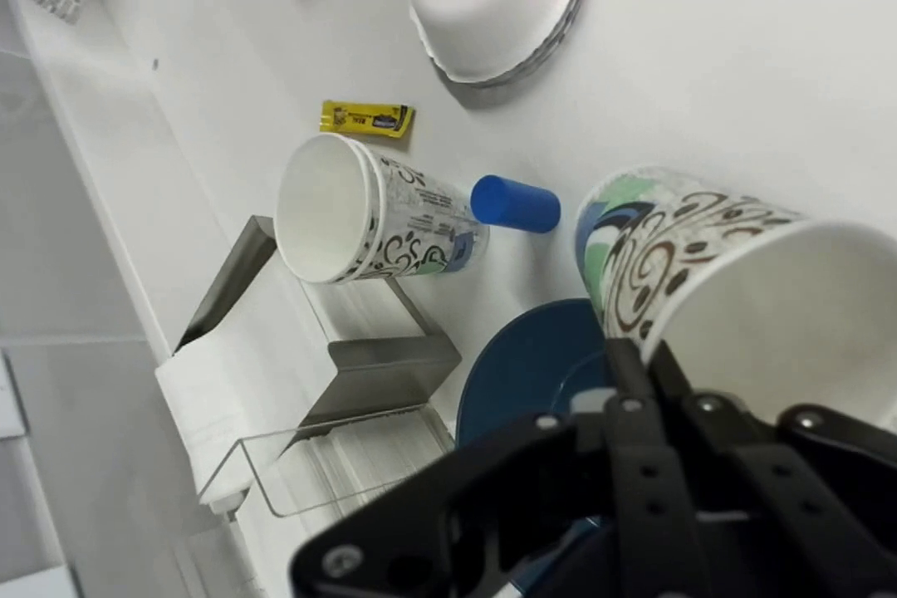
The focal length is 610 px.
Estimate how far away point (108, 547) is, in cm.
39.5
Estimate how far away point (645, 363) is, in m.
0.152
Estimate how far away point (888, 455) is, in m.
0.108
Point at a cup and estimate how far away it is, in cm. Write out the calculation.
Position in the image: (372, 221)
Endpoints: (374, 152), (386, 277)
Apparent size = √((386 - 374)² + (277 - 152)²) = 126 px
Real size ≈ 7.5 cm
Depth = focal length · real size / apparent size = 610 · 7.5 / 126 = 36.3 cm
